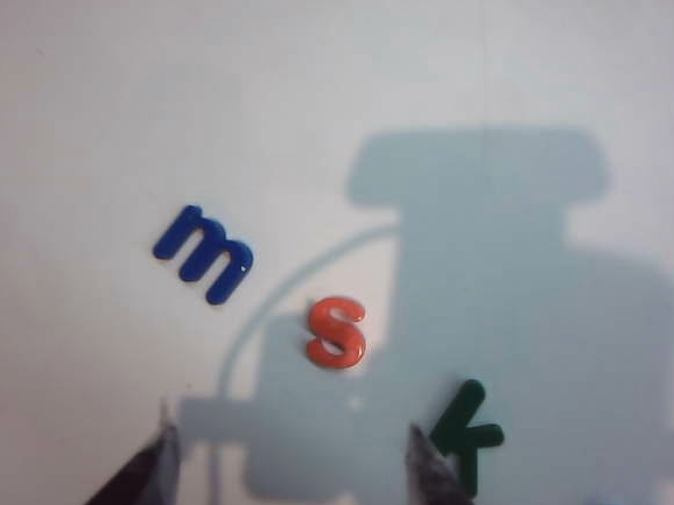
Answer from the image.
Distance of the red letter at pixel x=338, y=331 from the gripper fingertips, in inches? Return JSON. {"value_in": 3.3}
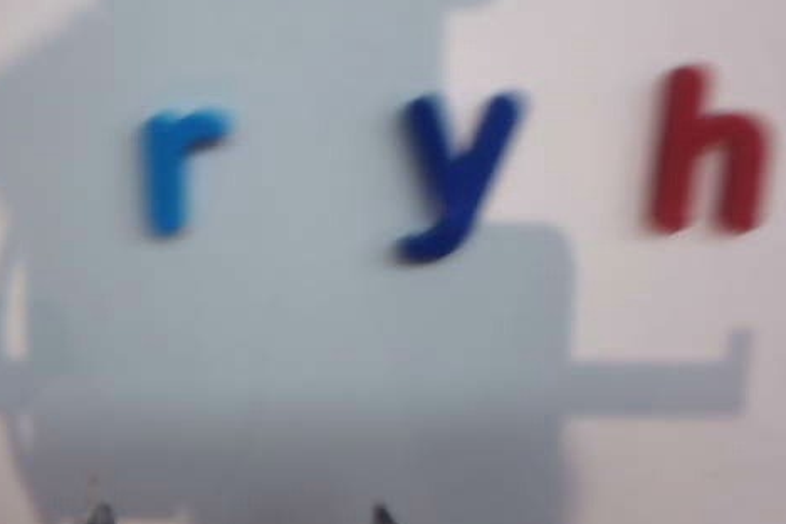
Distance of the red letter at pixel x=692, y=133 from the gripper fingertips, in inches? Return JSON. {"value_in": 4.5}
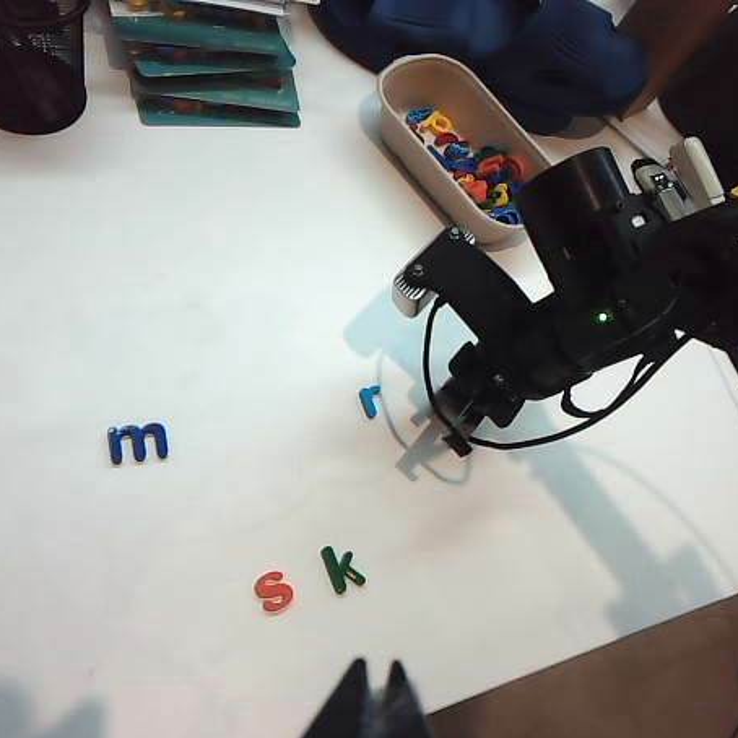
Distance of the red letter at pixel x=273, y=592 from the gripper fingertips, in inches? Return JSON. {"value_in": 15.4}
